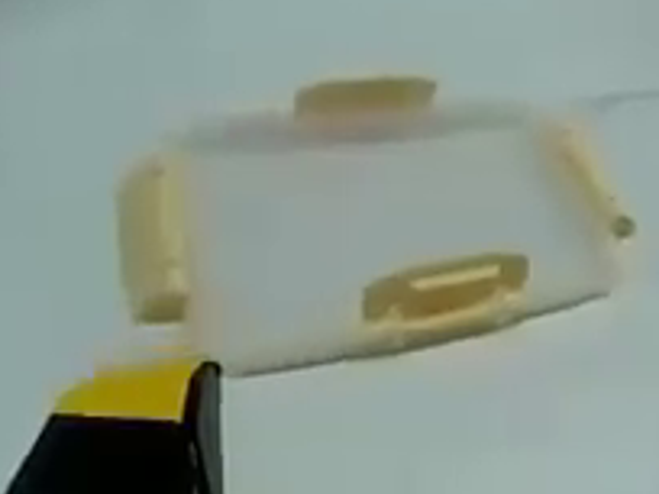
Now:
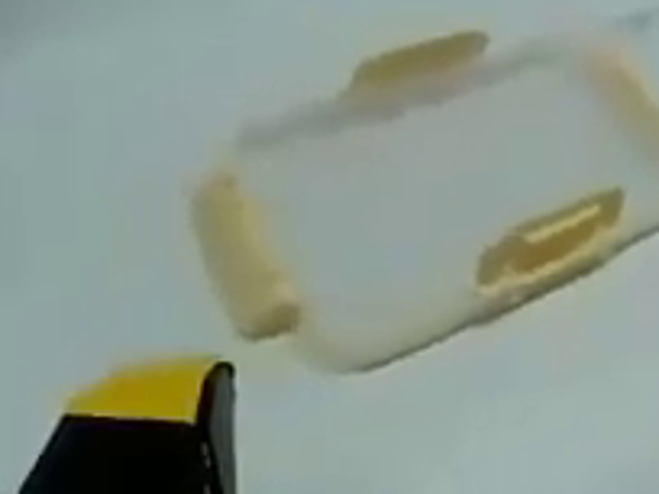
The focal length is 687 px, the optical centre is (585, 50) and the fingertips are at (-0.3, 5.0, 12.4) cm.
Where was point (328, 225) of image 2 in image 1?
[238, 232]
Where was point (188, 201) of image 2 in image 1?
[118, 181]
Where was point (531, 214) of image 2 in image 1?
[425, 261]
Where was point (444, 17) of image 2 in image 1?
[399, 61]
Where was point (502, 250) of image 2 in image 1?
[388, 290]
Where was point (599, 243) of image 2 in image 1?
[498, 306]
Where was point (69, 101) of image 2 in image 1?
[38, 69]
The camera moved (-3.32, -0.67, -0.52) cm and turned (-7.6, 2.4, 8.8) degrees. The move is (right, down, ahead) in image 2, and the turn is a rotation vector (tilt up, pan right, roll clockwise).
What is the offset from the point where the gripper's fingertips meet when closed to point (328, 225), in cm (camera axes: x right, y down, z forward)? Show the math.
In image 1: (238, 232)
Lens distortion: too large to triangulate
Depth by eye ≈ 23.1 cm
Right of the camera ≈ -9.3 cm
Down from the camera ≈ 6.3 cm
Offset = (right, down, depth) - fingertips = (-9.3, 6.3, 23.1) - (-0.3, 5.0, 12.4) = (-9.0, 1.3, 10.7) cm
Between the fingers? no
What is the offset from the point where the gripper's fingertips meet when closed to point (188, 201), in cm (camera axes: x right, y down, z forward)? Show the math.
In image 1: (118, 181)
Lens distortion: too large to triangulate
Depth by eye ≈ 21.8 cm
Right of the camera ≈ -14.6 cm
Down from the camera ≈ 5.6 cm
Offset = (right, down, depth) - fingertips = (-14.6, 5.6, 21.8) - (-0.3, 5.0, 12.4) = (-14.3, 0.6, 9.4) cm
Between the fingers? no
